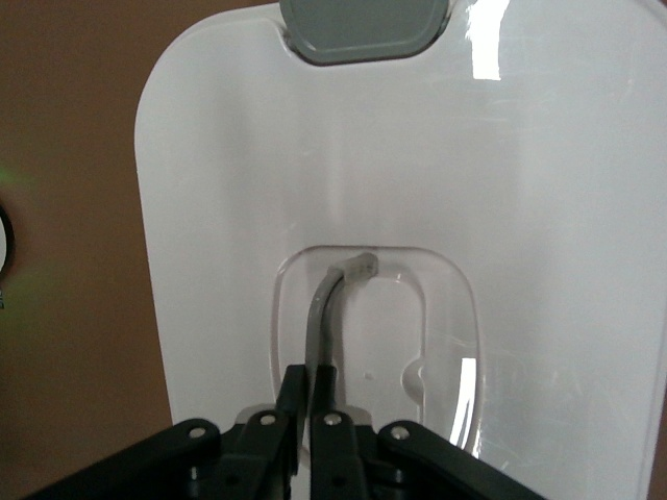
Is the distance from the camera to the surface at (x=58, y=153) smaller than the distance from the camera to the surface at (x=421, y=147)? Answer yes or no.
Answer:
no
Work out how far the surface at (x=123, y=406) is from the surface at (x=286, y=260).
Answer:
41.9 cm
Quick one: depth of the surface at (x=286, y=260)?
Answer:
26.1 cm
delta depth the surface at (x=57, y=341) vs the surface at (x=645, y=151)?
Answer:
36.0 cm
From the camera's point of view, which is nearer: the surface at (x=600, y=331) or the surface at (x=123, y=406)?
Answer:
the surface at (x=600, y=331)
